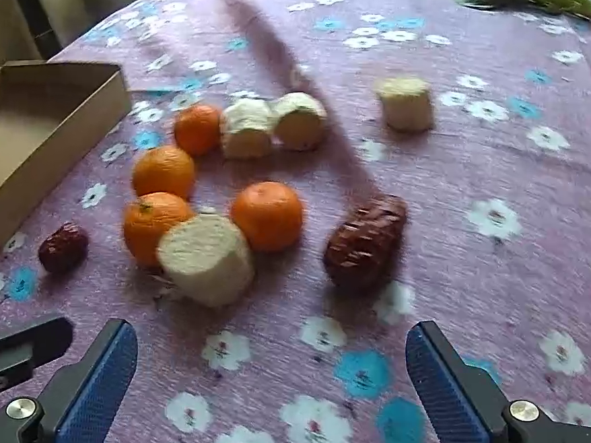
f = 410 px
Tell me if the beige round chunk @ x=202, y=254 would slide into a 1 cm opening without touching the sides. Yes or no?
No.
